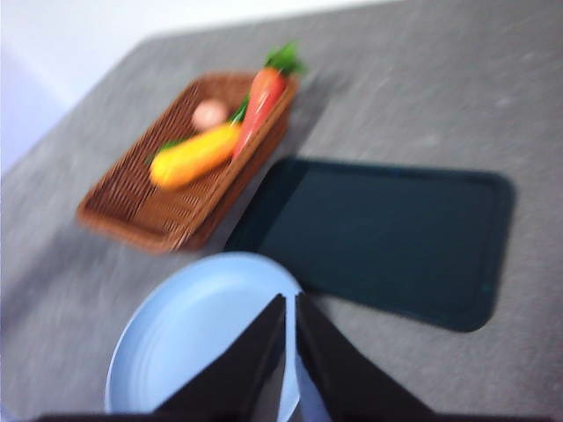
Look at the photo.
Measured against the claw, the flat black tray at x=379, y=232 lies right.
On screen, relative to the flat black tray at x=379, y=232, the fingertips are lower.
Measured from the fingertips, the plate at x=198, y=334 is 29.4 cm away.
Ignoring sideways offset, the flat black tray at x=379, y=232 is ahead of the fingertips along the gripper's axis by 24.1 cm.
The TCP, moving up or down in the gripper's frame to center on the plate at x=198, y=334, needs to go 18.2 cm down.
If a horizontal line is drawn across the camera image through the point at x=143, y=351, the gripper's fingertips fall above it.
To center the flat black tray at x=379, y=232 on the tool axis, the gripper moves 8.7 cm to the right and 8.5 cm down.
